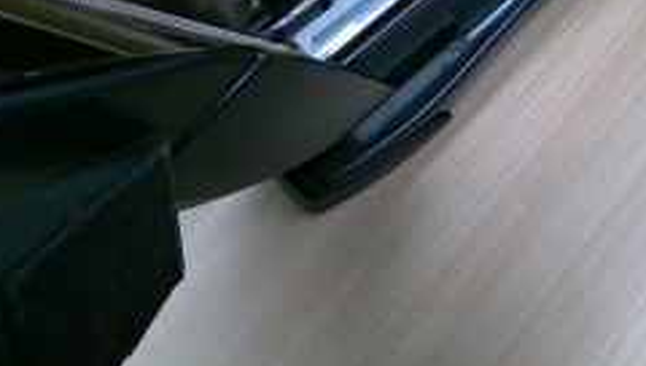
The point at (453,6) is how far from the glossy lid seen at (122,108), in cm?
10.9 cm
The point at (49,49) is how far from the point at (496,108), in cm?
12.6 cm
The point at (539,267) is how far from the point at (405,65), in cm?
7.0 cm
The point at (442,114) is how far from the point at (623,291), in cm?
7.3 cm
